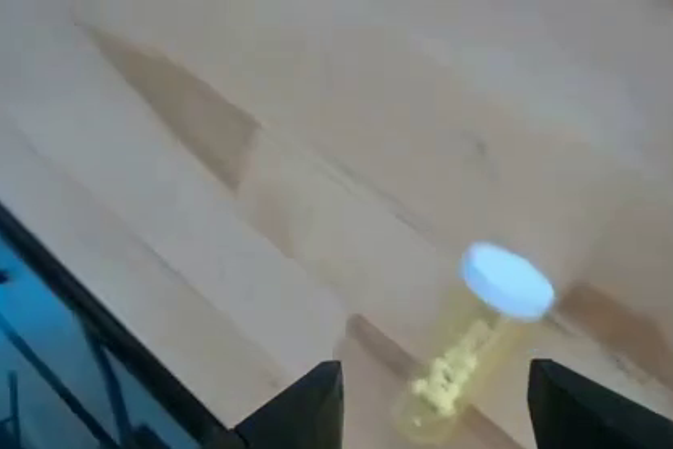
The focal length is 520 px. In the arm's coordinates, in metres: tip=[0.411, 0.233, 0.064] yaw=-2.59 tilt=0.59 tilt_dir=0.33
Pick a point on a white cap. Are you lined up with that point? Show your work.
White cap: at (509, 283)
Spot straight below the gripper: (530, 320)
Gap right in the image ≈ -0.007 m
Gap up in the image ≈ 0.010 m
Image right, in the arm's axes = (cos(yaw), sin(yaw)) = (cos(-2.59), sin(-2.59)) = (-0.852, -0.524)
Image up, in the arm's axes = (-sin(yaw), cos(yaw)) = (0.524, -0.852)
Move = gap right · image right + gap up · image up = -0.007 · (-0.852, -0.524) + 0.010 · (0.524, -0.852) = (0.011, -0.005) m
New position = tip + move = (0.411, 0.233) + (0.011, -0.005) = (0.422, 0.228) m
Length of the move = √(0.011² + (-0.005)²) = 0.012 m
Lined up (within 0.02 m)? 0.012 < 0.02, so yes
